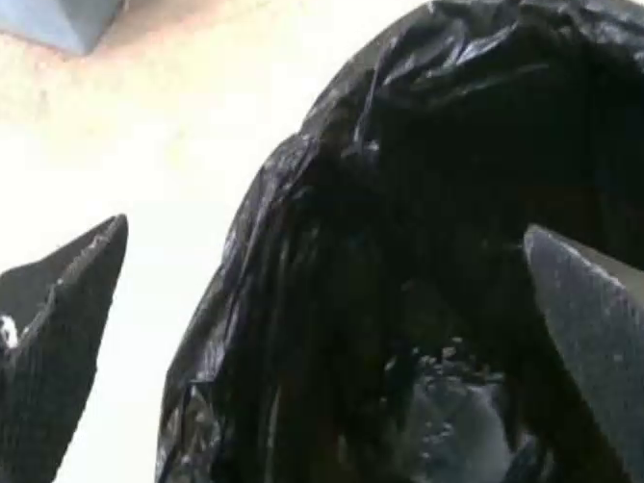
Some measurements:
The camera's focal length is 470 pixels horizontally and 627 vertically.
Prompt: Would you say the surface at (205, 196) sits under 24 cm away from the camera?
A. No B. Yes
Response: A

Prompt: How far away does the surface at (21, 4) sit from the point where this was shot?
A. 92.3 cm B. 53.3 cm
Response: B

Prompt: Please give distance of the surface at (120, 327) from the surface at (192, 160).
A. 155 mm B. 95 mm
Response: A

